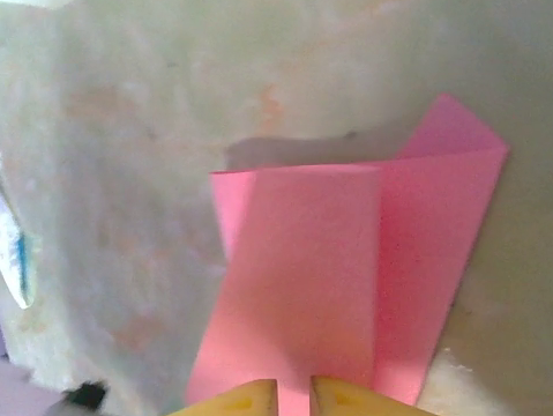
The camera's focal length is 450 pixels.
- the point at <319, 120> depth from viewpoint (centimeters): 11
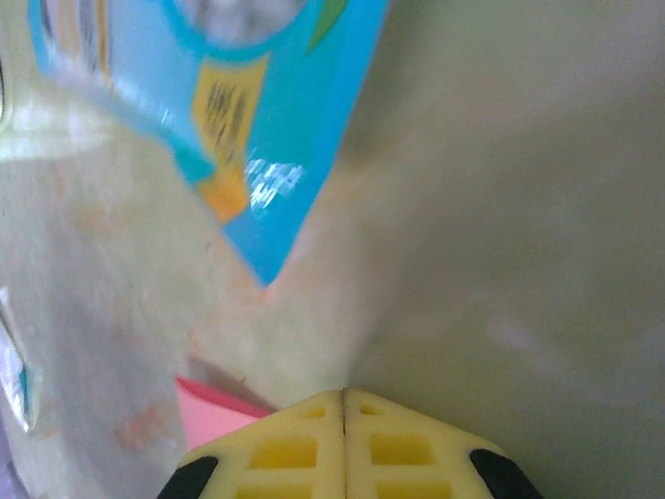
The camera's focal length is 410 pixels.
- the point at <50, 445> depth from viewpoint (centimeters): 35
